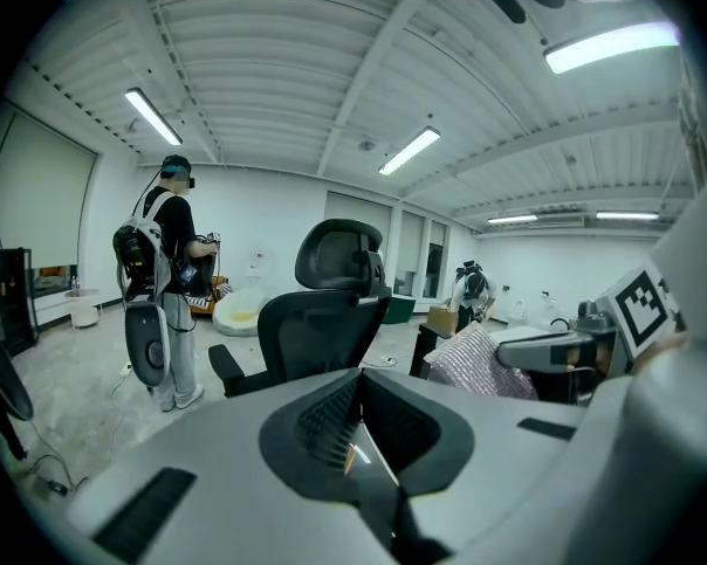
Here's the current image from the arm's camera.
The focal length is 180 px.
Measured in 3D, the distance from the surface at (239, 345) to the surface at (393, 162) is 3.11m.
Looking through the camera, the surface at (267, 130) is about 1.95m away.
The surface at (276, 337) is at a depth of 0.35m.
